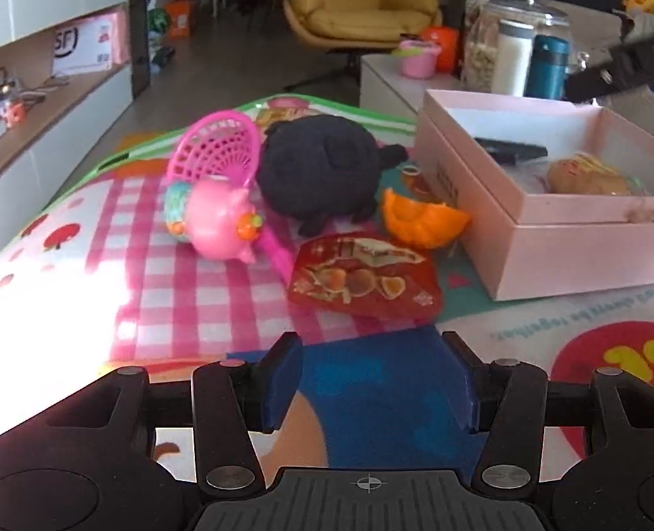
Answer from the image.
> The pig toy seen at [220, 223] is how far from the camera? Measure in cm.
24.7
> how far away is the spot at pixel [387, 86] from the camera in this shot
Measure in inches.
43.9
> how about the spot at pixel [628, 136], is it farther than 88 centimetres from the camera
No.
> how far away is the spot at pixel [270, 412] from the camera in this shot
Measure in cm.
10.1
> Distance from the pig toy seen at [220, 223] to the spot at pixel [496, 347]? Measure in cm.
15.8
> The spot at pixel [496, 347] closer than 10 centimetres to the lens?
No.
